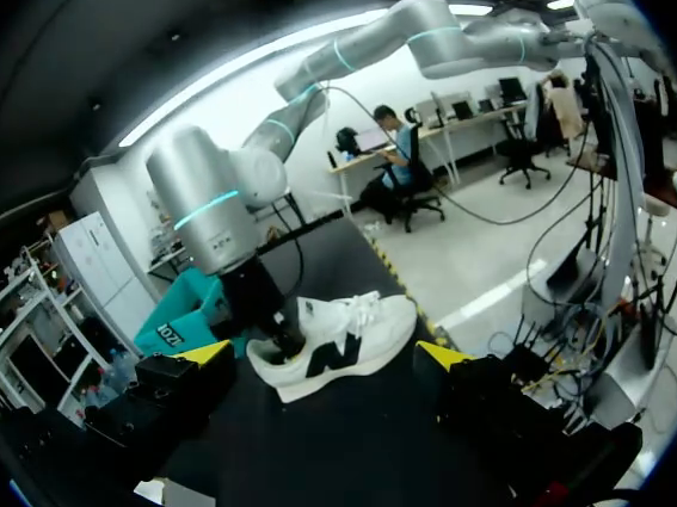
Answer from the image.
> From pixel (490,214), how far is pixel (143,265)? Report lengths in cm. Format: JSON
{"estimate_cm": 436}
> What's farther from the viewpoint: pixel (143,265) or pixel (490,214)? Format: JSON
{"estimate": "pixel (143,265)"}
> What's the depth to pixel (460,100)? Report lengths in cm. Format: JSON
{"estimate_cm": 295}
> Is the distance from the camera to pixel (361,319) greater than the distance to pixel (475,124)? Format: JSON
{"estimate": false}
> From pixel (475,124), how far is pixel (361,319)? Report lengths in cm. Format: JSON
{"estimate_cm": 418}
